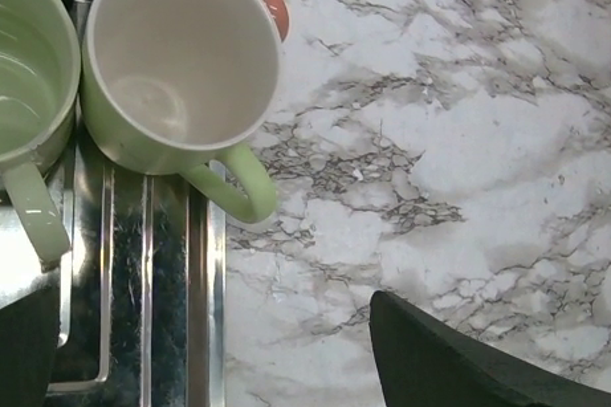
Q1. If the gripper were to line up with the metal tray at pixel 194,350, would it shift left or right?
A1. Left

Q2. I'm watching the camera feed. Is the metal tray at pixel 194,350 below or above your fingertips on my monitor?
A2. Below

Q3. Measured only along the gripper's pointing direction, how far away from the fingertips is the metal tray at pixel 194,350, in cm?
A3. About 6.0 cm

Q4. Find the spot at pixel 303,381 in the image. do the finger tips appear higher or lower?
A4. Higher

